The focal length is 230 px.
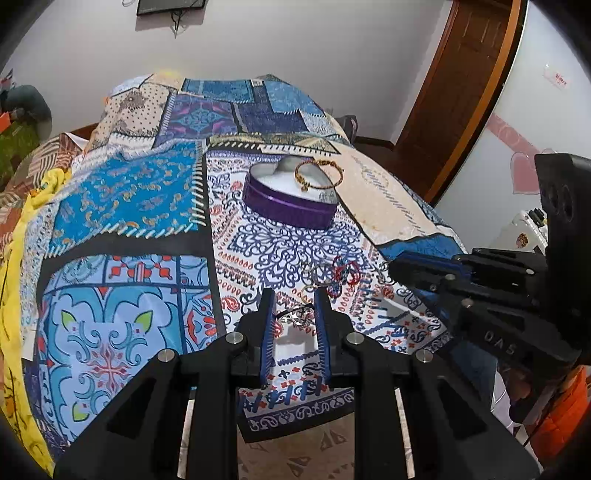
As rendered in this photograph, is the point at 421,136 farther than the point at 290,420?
Yes

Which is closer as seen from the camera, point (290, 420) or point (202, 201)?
point (290, 420)

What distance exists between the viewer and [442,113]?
139.8 centimetres

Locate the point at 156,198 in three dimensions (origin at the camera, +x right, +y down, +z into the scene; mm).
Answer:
(-160, -45, 221)

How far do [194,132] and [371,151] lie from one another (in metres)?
1.82

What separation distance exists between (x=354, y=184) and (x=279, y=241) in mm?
186

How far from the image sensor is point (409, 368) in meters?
0.06

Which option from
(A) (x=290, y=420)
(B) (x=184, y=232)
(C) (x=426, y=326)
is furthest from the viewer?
(B) (x=184, y=232)

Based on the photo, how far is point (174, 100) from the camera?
48.1cm

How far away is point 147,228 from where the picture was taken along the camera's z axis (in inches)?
7.33

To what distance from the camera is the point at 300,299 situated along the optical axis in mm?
173

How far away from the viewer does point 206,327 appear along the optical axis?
14.9 centimetres

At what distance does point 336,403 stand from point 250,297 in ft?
0.33

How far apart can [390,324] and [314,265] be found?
8.4cm

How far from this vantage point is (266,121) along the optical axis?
1.919 ft

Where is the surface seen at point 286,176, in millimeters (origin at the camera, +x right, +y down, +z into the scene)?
(-12, -71, 256)

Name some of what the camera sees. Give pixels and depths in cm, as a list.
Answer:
- patterned bedspread (125, 192): 20.7 cm

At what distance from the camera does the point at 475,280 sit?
124 millimetres
